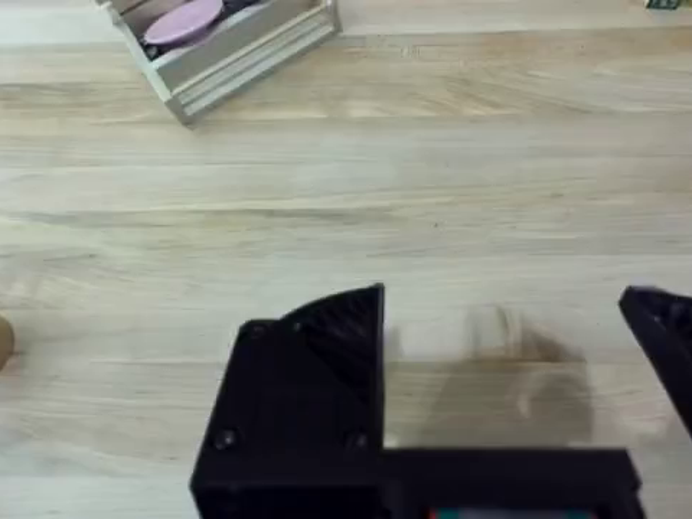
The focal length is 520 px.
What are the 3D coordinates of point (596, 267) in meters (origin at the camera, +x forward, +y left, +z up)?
(0.434, -0.214, -0.007)

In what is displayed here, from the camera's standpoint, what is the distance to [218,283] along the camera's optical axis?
0.475 m

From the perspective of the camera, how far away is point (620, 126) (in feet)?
1.536

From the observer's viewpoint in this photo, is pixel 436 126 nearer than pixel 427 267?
No

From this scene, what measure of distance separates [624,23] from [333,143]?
0.310 meters

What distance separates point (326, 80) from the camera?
1.721ft

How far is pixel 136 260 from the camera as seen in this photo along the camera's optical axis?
19.39 inches

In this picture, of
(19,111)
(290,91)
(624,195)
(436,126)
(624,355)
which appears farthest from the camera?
(19,111)

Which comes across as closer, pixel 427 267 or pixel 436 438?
pixel 436 438

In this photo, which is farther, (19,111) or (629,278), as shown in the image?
(19,111)

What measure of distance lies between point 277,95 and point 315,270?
185 millimetres

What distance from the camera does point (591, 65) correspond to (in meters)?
0.490

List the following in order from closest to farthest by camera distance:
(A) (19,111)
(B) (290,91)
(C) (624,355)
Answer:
(C) (624,355), (B) (290,91), (A) (19,111)

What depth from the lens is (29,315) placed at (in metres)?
0.491

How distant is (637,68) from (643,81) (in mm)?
15

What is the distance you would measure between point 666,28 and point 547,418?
39.4 centimetres

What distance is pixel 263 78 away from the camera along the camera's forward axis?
1.752ft

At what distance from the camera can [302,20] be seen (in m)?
0.518

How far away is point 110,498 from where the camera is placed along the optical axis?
435mm

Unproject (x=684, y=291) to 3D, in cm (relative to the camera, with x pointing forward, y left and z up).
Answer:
(41.7, -28.2, -2.7)

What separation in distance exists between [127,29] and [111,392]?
0.336 m

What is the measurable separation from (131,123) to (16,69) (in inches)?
5.94

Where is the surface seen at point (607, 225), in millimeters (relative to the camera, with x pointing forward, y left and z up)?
(443, -229, 30)
